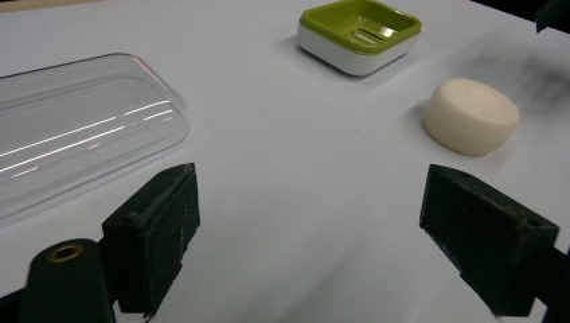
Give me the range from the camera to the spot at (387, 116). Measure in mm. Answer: 261 millimetres.
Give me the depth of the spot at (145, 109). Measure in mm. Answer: 222 millimetres.
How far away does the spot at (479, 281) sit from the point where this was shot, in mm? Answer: 76 millimetres.
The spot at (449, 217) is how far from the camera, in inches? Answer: 3.4 inches.
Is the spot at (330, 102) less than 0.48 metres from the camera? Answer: Yep.
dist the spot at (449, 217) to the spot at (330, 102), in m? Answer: 0.190 metres.
